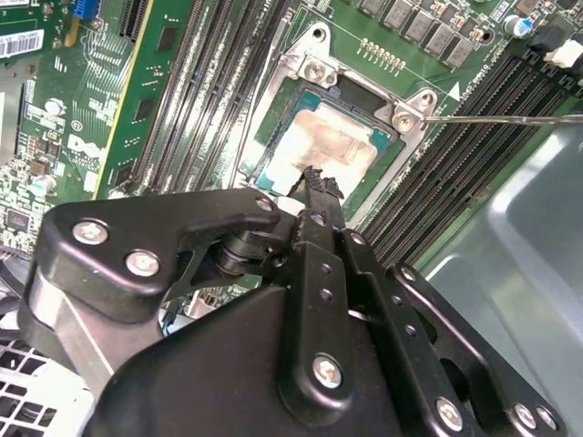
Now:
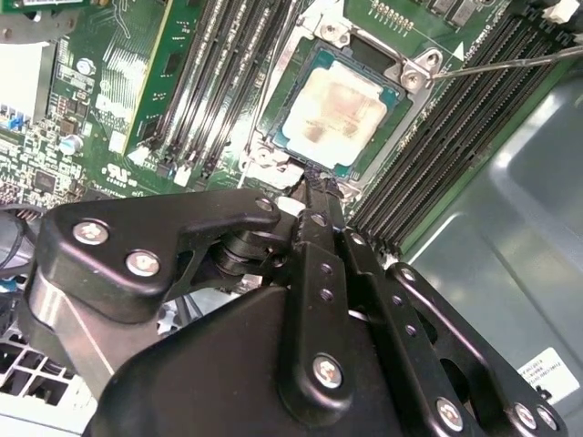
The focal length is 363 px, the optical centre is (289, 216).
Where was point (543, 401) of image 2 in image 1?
on the gripper
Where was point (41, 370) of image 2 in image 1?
[15, 417]
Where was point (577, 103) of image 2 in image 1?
[580, 147]
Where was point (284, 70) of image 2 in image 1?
[267, 110]
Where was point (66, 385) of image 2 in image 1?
[41, 433]
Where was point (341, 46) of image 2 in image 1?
[327, 87]
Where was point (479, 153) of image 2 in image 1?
[477, 194]
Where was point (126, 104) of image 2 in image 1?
[99, 144]
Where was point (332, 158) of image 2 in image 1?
hidden
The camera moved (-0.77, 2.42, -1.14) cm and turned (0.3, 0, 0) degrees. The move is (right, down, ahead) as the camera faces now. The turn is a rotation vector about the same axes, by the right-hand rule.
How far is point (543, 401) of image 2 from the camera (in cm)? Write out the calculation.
In image 1: it moves with the camera, so can't triangulate
Depth by eye: about 8.8 cm
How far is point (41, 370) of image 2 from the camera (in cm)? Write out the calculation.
In image 1: (15, 417)
Lens distortion: small
Corrected for the turn = (15, 417) rotated by (-0.3, 0, 0) degrees = (14, 419)
Parallax in y = 419 - 370 = 49 px
Pixels from centre = 419 - 216 = 203 px
Depth = (focal length * move down - pixels from centre * move ahead) / parallax = (363 * 2.42 - 203 * (-1.14)) / 49 = (878.46 - (-231.42)) / 49 = 1109.88 / 49 = 22.7 cm
